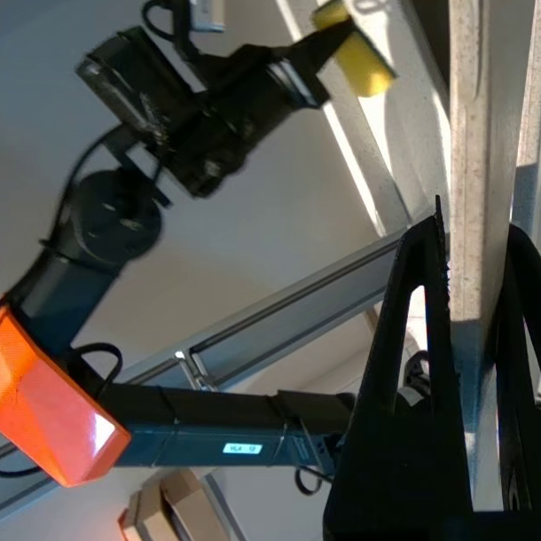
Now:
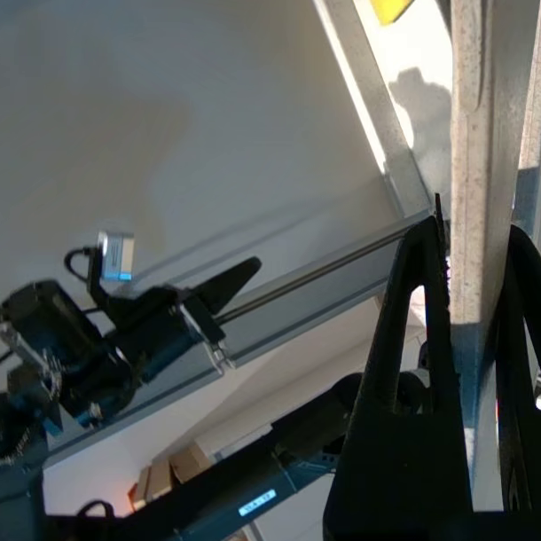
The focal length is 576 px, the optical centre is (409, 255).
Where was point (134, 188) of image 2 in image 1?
hidden
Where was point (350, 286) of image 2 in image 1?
[339, 303]
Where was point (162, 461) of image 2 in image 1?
[152, 485]
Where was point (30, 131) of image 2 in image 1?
[0, 164]
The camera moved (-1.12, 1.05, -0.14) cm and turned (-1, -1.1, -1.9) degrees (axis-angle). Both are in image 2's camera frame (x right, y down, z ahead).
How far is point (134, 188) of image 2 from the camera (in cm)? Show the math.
Same point in image 1: hidden, so can't triangulate
Estimated depth: about 62.3 cm
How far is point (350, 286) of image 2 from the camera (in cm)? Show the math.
Same point in image 1: (339, 303)
Lens distortion: small
Without the rotation = (339, 303) rotated by (1, 1.1, 1.9) degrees = (349, 291)
Shift in y = 291 - 286 = 5 px, too small to triangulate
Estimated depth: about 77.0 cm
